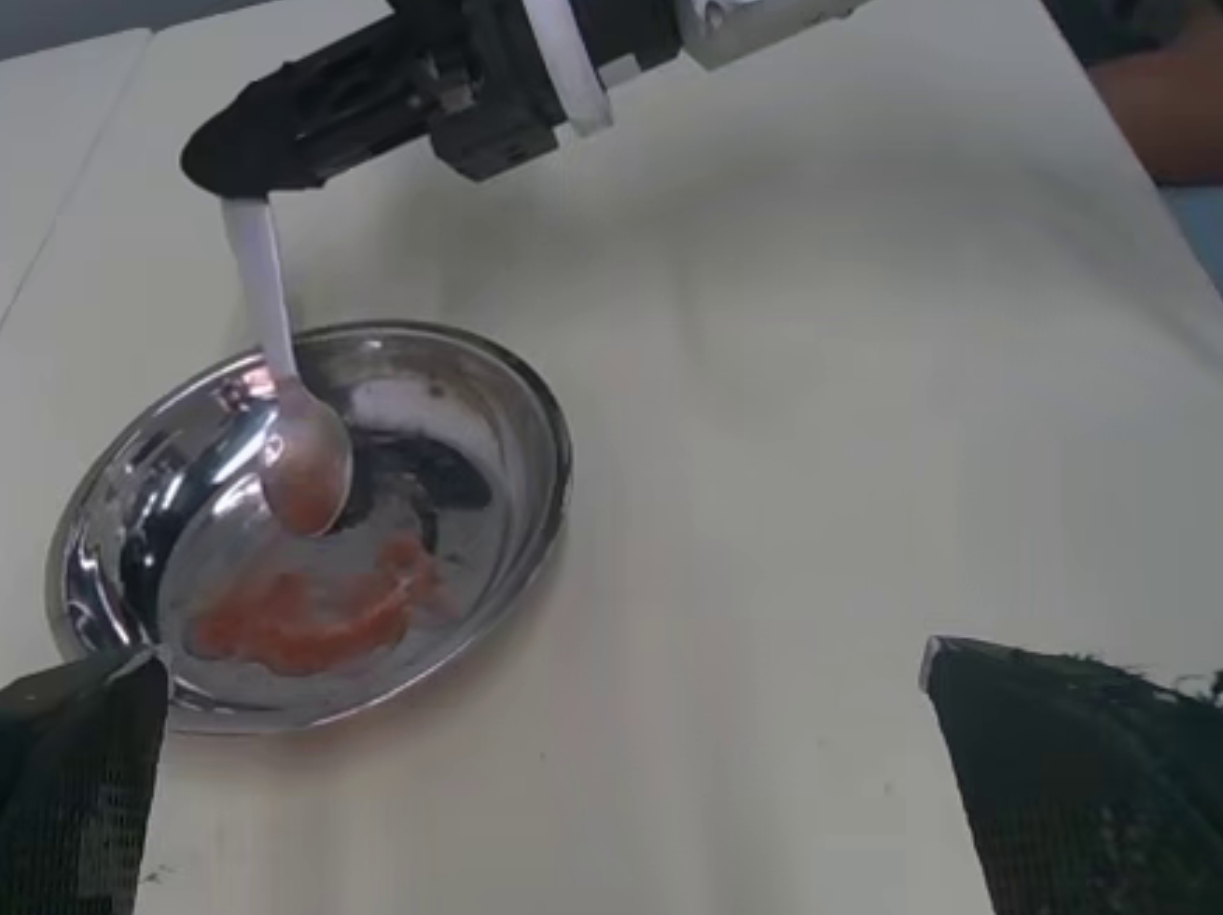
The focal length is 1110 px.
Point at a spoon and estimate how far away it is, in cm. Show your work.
Pixel: (306, 454)
Edges: (270, 205), (315, 532)
Size in the image = sqrt((315 - 270)^2 + (532 - 205)^2) = 330 px
True size: about 9.7 cm
Depth = focal length * true size / size in the image = 1110 * 9.7 / 330 = 32.6 cm
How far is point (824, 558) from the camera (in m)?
0.263
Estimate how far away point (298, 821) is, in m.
0.251
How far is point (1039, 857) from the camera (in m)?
0.082
